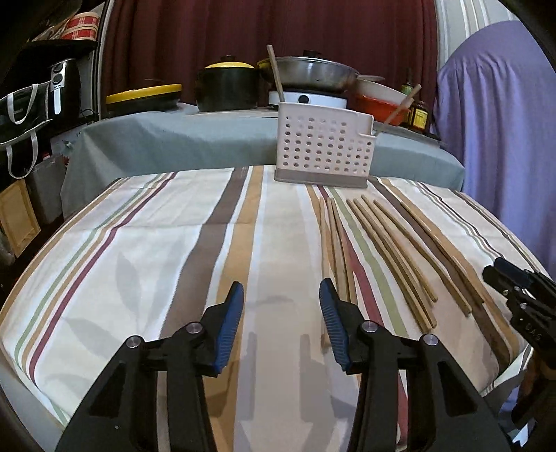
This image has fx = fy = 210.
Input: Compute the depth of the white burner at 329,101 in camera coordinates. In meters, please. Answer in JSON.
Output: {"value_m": 0.509}
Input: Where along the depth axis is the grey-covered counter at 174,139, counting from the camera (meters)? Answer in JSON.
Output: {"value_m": 0.465}
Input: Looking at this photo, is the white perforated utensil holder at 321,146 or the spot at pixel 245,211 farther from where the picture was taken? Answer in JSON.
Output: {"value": "white perforated utensil holder at 321,146"}
